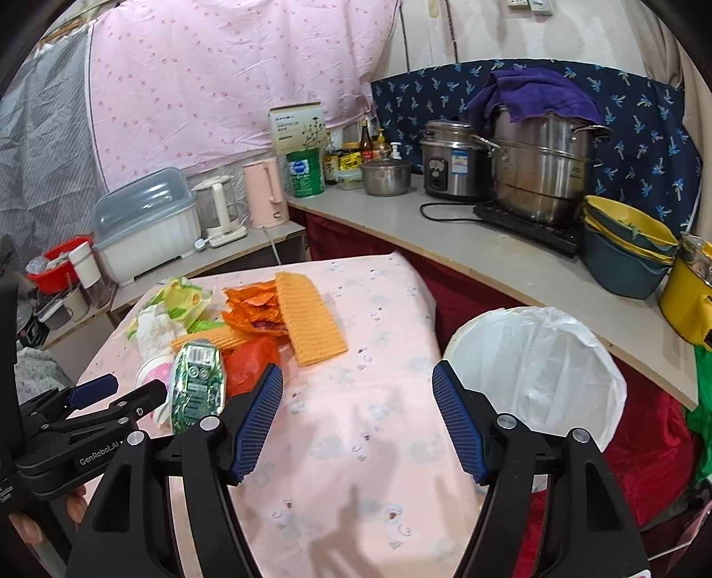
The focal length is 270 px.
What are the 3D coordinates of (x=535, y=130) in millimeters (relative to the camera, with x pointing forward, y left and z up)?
(398, -363, 346)

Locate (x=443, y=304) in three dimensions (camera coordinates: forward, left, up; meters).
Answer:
(0.685, -0.220, -0.014)

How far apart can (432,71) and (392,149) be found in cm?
42.5

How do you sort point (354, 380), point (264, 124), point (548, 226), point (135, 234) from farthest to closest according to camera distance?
point (264, 124)
point (135, 234)
point (548, 226)
point (354, 380)

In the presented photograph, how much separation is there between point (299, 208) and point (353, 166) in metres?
0.365

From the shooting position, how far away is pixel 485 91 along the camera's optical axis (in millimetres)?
436

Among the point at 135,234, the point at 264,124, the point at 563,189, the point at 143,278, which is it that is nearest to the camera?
the point at 563,189

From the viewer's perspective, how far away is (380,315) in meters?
0.416

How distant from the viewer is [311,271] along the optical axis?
55.3cm

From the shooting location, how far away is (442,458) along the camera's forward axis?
22.2 centimetres

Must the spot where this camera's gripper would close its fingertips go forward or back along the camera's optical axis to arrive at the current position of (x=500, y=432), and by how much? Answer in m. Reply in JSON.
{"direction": "back", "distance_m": 0.060}

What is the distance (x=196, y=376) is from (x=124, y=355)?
318 millimetres

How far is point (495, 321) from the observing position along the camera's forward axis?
367 millimetres

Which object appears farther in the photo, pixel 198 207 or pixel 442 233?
pixel 198 207

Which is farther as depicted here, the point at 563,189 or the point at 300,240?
the point at 300,240

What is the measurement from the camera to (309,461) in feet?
0.774

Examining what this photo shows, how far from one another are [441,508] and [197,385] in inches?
10.39

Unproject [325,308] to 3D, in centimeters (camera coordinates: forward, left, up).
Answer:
(38.5, 4.5, -1.4)

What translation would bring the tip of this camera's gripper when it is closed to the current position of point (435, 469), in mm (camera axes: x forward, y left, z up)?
(85, -71, -122)

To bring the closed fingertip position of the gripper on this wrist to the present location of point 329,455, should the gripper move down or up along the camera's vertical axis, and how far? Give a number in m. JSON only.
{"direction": "down", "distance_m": 0.118}

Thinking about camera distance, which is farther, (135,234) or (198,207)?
(198,207)

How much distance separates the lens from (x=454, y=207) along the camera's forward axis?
743 millimetres

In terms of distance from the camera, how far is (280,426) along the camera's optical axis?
0.271m

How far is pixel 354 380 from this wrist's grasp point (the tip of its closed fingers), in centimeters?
20.0

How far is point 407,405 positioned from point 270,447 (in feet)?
0.506

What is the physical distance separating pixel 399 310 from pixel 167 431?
1.228 ft

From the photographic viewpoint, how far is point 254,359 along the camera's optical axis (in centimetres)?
27.5
